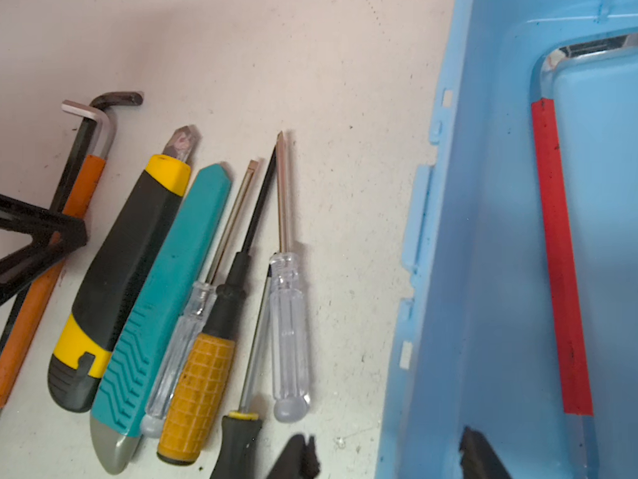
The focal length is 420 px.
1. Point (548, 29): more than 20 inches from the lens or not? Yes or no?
No.
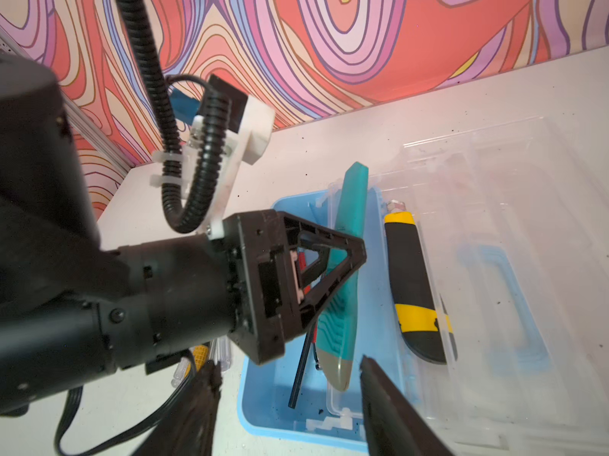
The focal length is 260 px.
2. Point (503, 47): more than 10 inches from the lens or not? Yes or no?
Yes.
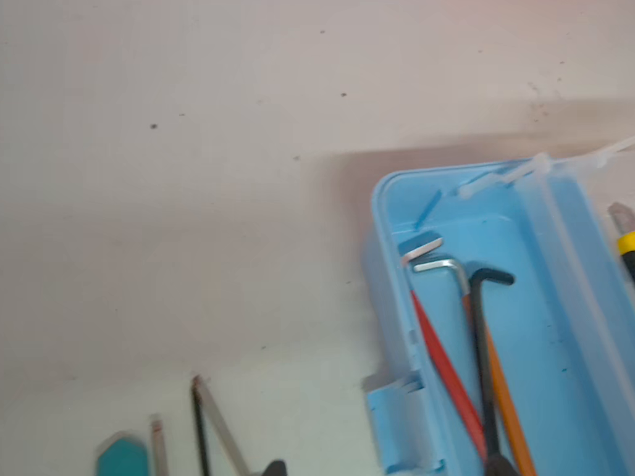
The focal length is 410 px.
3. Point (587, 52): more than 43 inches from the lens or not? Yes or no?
No.
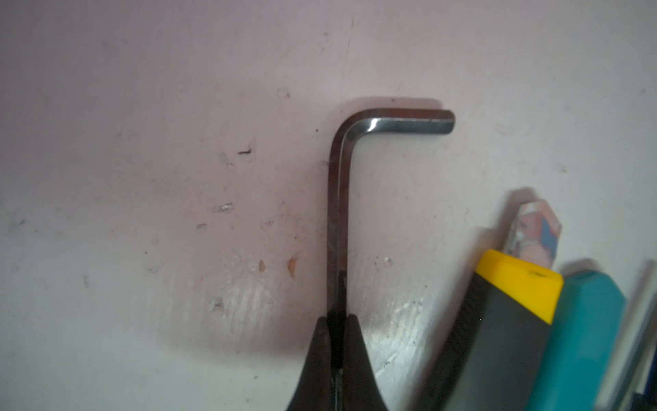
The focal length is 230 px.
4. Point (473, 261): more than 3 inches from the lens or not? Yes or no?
Yes.
